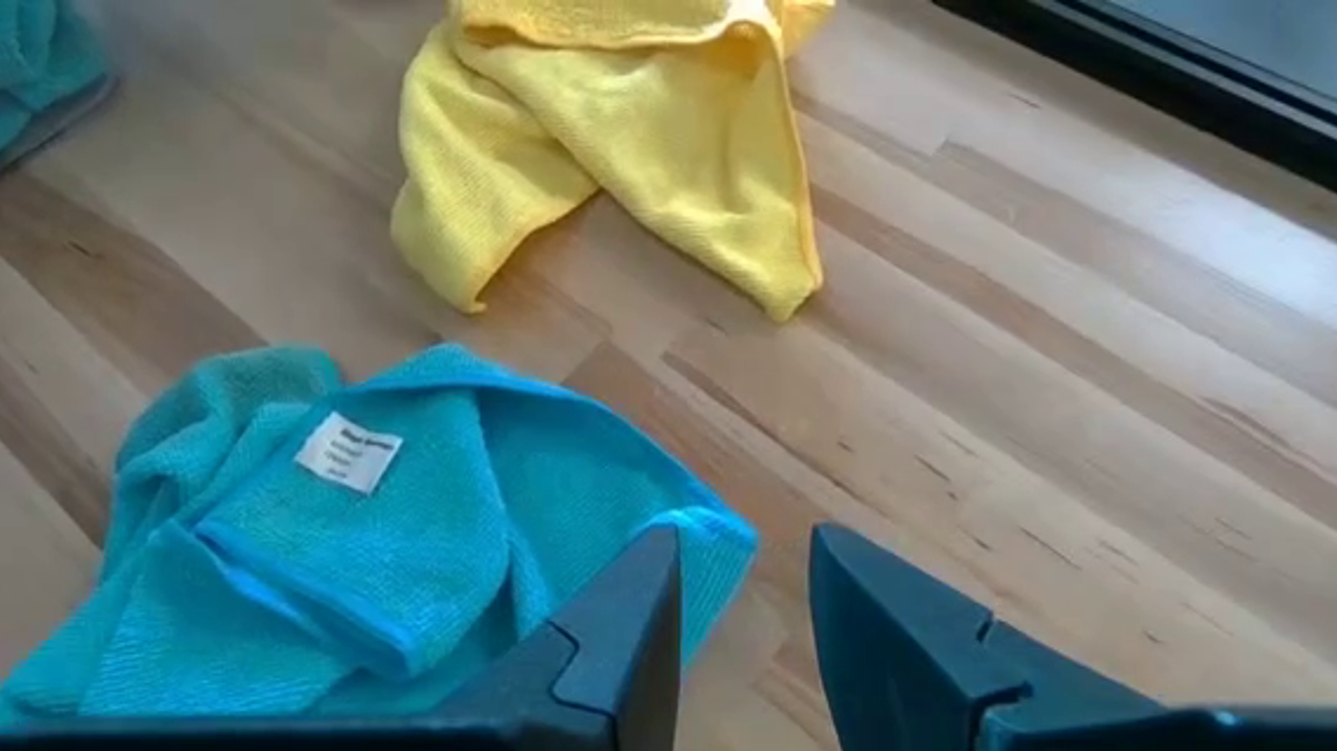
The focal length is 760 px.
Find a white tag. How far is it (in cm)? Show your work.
Location: (347, 455)
Edge pixels: (337, 480), (358, 426)
Size in the image = sqrt((358 - 337)^2 + (480 - 426)^2) = 58 px
Actual size ≈ 1.9 cm
Distance from the camera = focal length * actual size / size in the image = 760 * 1.9 / 58 = 24.9 cm
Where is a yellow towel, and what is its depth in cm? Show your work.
Location: (570, 95)
Edge pixels: (403, 150), (800, 160)
Size in the image = sqrt((800 - 403)^2 + (160 - 150)^2) = 397 px
Actual size ≈ 15.6 cm
Distance from the camera = focal length * actual size / size in the image = 760 * 15.6 / 397 = 29.9 cm
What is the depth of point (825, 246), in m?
0.303
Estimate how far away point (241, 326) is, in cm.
29.3
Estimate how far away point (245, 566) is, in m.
0.221
